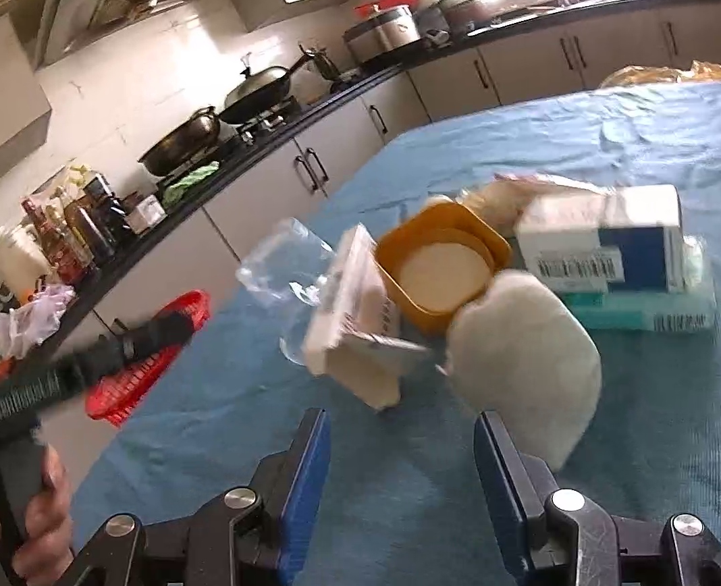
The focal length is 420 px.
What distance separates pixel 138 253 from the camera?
2.950 ft

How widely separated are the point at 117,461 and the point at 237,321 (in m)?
0.170

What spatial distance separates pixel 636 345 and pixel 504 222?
0.128 metres

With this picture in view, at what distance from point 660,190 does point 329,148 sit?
1.299 metres

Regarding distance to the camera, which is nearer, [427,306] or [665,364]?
[665,364]

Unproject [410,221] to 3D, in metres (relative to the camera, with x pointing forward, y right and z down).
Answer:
(0.238, 0.029, -0.042)

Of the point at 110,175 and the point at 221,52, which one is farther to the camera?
the point at 221,52

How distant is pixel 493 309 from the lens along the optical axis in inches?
5.43

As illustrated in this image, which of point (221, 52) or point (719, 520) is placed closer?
point (719, 520)

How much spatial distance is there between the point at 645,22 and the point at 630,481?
1.575m

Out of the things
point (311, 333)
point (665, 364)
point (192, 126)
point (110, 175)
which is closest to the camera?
point (665, 364)

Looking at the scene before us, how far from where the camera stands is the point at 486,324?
5.44 inches

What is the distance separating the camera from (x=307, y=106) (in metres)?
1.616

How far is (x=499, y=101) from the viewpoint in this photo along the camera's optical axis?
1512 mm

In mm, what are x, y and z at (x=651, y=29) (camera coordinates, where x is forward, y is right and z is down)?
(944, 971, -941)

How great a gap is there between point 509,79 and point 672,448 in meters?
1.665

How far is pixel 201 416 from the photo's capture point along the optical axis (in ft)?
0.911

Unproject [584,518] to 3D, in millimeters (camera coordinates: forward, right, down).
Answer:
(62, 42, 43)

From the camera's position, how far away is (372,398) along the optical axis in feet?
0.659

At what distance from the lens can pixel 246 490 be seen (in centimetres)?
7.9

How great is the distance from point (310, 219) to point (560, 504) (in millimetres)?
464

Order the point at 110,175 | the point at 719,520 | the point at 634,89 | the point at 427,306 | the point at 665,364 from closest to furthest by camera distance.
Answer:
the point at 719,520, the point at 665,364, the point at 427,306, the point at 634,89, the point at 110,175

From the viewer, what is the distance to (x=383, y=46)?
1.594 meters
